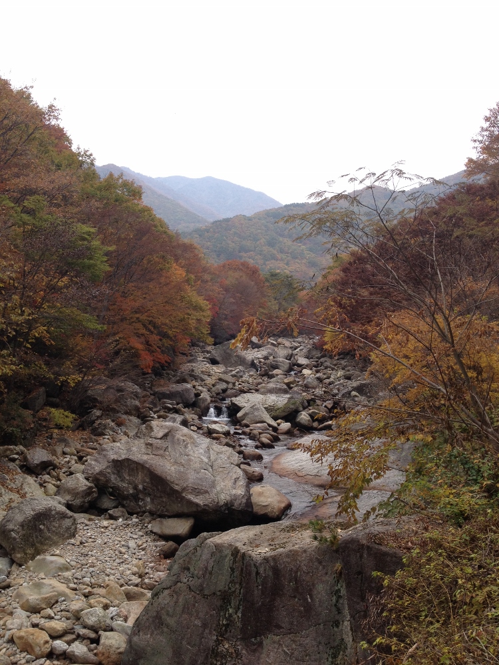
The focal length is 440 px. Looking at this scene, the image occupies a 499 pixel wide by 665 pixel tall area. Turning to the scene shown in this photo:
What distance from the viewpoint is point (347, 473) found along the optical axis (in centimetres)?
489

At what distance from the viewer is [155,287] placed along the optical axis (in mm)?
18375

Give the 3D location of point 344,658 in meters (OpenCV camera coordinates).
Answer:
(0.92, 3.14, 4.22)

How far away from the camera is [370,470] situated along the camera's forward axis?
5.07 metres

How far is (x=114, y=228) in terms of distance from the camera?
18.7 m

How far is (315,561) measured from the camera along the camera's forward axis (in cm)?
475

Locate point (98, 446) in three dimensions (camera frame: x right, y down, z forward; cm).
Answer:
(-448, 339, 1302)

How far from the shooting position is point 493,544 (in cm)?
379

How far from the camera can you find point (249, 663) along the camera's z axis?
14.9 feet

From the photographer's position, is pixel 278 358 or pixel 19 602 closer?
pixel 19 602

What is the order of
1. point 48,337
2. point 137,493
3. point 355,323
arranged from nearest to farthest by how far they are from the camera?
point 137,493 < point 48,337 < point 355,323

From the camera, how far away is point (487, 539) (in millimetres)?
3850

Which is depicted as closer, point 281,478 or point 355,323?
point 281,478

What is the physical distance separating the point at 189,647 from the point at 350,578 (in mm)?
2017

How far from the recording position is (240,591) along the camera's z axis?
4867mm

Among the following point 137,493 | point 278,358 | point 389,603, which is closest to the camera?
point 389,603

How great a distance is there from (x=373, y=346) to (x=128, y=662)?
478 centimetres

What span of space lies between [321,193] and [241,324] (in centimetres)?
196

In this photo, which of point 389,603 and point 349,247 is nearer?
point 389,603

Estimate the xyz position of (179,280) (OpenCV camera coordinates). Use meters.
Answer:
(-3.39, -2.55, 21.38)

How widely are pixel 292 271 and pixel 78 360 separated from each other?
147 ft

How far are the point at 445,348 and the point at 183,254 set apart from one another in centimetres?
2672

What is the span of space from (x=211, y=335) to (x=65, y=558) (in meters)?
30.3
